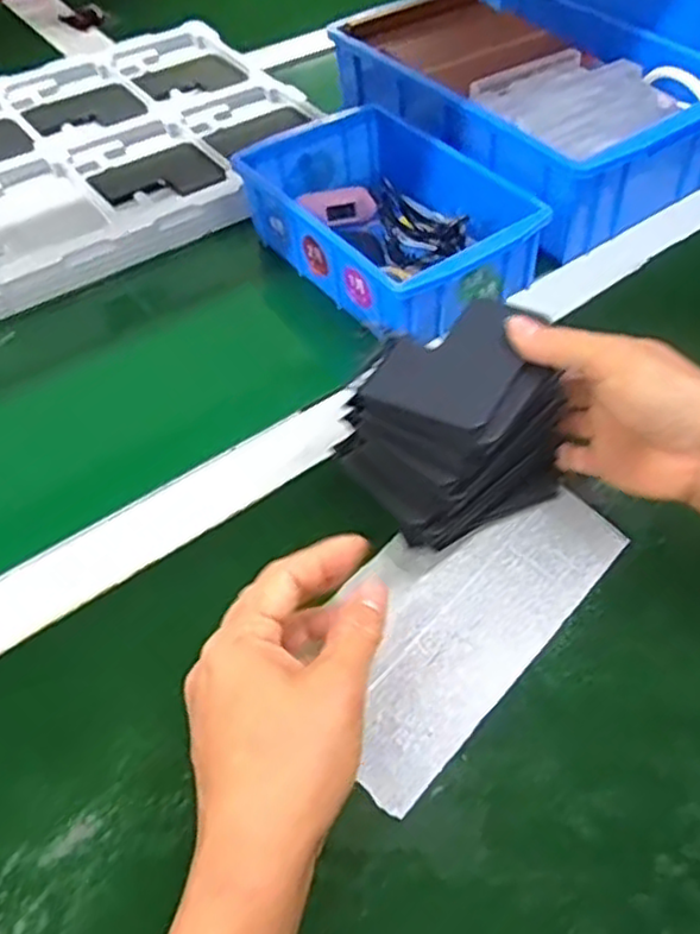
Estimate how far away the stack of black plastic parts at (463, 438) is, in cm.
39.9
